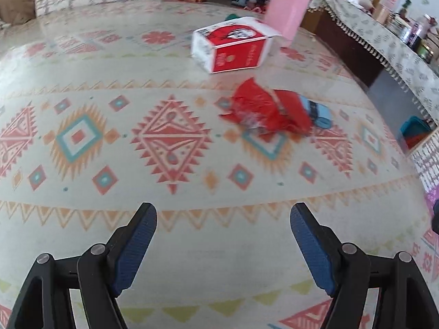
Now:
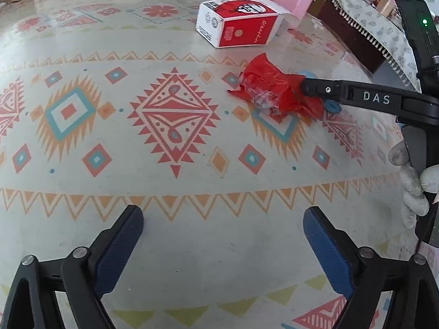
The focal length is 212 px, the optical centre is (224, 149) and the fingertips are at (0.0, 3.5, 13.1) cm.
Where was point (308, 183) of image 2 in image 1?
[294, 196]
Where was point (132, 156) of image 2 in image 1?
[135, 177]
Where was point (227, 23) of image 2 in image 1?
[219, 50]
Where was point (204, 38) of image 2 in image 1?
[198, 64]
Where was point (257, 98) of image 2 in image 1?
[246, 120]
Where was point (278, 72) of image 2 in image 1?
[265, 94]
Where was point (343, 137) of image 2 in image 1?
[331, 152]
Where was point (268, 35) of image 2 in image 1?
[258, 57]
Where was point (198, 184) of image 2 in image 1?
[192, 200]
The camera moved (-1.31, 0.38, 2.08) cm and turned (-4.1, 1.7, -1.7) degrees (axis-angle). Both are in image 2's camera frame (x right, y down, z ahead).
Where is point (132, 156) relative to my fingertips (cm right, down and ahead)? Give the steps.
Match in image 1: (135, 177)
Lens distortion: small
With the camera's turn undone = (135, 177) rotated by (4.1, -1.7, 1.7) degrees = (128, 159)
Disparity in x = 128 - 132 = -4 px, too small to triangulate
Depth ≈ 13.7 cm
Right of the camera ≈ -6.3 cm
Down from the camera ≈ 0.5 cm
From the fingertips = (right, down, depth) - fingertips = (-6.3, 0.5, 13.7) - (0.0, 3.5, 13.1) = (-6.3, -3.0, 0.6) cm
Between the fingers? no
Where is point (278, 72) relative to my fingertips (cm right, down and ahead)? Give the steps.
Match in image 1: (265, 94)
Lens distortion: too large to triangulate
Depth ≈ 18.7 cm
Right of the camera ≈ 5.1 cm
Down from the camera ≈ -7.3 cm
From the fingertips = (right, down, depth) - fingertips = (5.1, -7.3, 18.7) - (0.0, 3.5, 13.1) = (5.1, -10.8, 5.6) cm
Between the fingers? no
